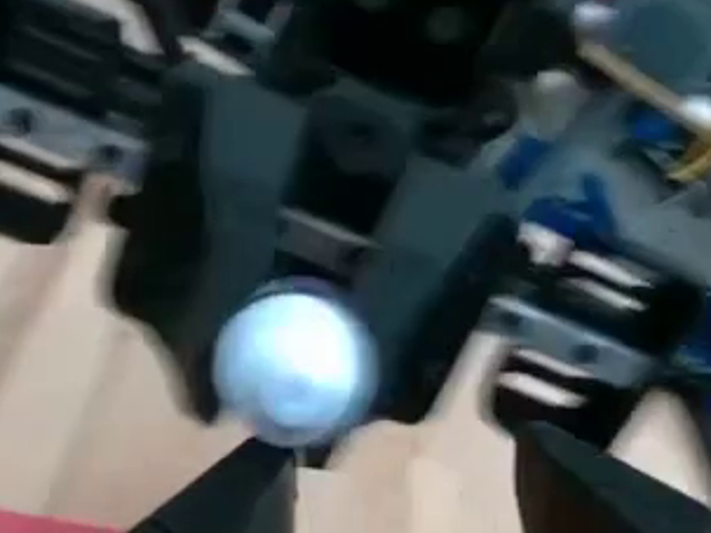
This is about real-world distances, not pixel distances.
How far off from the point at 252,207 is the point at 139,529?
0.08 meters

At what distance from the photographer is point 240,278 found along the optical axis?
126mm

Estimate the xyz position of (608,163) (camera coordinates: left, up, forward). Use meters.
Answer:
(-1.157, 0.469, 3.536)

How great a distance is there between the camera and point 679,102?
6.602 feet

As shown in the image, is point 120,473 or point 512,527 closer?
point 120,473

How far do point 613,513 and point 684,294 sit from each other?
0.13 metres

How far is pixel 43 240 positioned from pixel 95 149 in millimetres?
26

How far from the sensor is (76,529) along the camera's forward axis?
0.25 metres

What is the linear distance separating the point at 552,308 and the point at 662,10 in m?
1.95

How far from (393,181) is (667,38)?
6.546ft

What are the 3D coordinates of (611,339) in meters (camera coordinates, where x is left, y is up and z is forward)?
(-0.064, -0.018, 0.190)

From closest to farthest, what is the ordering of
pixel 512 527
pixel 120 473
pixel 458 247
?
pixel 458 247
pixel 120 473
pixel 512 527

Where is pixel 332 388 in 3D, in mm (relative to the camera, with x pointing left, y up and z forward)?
(3, -15, 93)

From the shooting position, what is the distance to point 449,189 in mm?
159

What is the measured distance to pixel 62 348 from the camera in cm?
38.2

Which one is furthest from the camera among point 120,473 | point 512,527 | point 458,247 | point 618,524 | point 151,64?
point 512,527

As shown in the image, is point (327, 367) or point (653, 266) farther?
point (653, 266)

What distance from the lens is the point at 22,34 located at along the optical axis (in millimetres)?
172

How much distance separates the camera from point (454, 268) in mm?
150

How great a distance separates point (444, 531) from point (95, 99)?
0.33 meters

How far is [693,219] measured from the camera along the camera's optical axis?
3469mm

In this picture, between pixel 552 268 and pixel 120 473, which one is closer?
pixel 552 268

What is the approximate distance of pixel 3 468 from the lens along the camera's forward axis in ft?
1.05
